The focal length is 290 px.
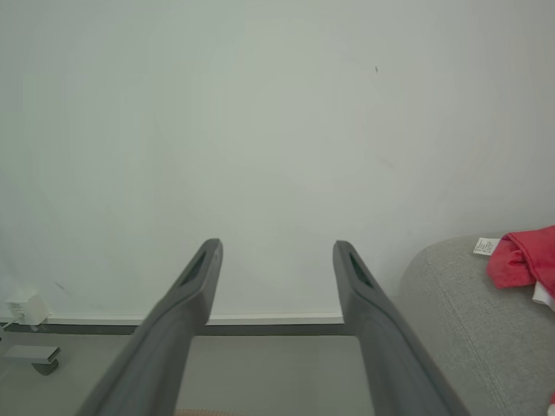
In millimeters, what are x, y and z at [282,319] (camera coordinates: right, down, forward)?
(13, 291, 711)

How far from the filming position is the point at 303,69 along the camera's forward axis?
502 millimetres

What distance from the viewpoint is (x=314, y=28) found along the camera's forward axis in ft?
1.57

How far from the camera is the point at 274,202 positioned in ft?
1.98

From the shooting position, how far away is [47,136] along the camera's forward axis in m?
0.62

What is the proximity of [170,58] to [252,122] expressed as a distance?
0.18 m

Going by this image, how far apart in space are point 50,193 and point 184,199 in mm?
349

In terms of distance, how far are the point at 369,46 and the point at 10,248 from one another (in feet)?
3.38

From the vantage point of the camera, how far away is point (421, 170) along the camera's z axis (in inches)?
20.96

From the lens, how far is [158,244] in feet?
2.26

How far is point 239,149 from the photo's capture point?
1.876ft

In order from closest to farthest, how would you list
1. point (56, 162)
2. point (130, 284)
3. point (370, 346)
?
point (370, 346), point (56, 162), point (130, 284)

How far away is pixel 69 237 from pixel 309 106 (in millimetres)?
685

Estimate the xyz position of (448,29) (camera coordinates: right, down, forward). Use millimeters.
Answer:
(268, -281, 446)

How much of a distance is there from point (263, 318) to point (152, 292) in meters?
0.31

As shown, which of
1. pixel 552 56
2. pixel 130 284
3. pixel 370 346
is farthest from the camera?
pixel 130 284

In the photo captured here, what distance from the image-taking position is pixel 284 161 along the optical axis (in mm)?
567

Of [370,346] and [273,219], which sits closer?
[370,346]

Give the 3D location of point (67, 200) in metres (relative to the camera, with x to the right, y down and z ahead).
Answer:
(-0.511, -0.018, 0.682)

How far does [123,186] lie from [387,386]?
0.70 metres

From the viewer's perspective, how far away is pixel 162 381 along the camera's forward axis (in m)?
0.06

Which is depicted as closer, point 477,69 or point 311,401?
point 477,69

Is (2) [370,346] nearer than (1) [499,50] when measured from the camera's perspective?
Yes
